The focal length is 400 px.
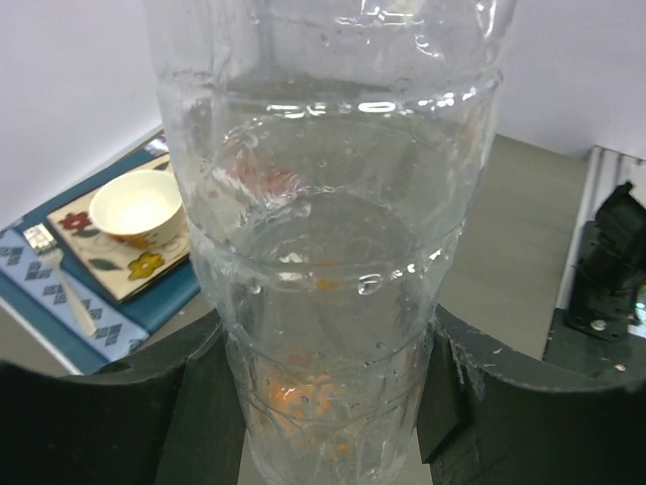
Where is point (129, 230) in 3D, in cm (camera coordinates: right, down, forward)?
(-25.7, -1.6, 50.8)

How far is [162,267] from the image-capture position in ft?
1.665

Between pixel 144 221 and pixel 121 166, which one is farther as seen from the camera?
pixel 121 166

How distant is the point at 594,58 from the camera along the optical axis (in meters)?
0.624

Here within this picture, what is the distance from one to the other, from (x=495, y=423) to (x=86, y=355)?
0.490 metres

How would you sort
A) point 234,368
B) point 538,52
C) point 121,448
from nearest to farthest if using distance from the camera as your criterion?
1. point 121,448
2. point 234,368
3. point 538,52

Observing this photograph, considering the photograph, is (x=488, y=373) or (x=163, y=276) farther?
(x=163, y=276)

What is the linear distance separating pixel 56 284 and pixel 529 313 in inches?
23.93

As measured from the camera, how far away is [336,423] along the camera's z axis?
11.1cm

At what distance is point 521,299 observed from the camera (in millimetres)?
511

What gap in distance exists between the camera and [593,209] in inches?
24.17

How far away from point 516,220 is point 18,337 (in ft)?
2.238

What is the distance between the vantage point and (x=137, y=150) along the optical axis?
68.4cm

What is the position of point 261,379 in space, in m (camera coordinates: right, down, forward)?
(-0.018, 0.038, 0.109)

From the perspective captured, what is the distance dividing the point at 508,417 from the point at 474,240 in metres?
0.539

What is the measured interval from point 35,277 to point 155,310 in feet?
0.591

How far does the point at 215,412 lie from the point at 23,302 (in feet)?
1.733

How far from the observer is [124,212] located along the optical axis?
0.517 m

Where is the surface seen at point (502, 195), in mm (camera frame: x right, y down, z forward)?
(281, -77, 635)

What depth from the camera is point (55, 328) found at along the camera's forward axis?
0.465 metres

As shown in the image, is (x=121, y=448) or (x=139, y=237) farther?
(x=139, y=237)

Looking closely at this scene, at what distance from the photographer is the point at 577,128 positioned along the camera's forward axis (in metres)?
0.709

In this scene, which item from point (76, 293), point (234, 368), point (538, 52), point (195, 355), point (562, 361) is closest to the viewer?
point (195, 355)
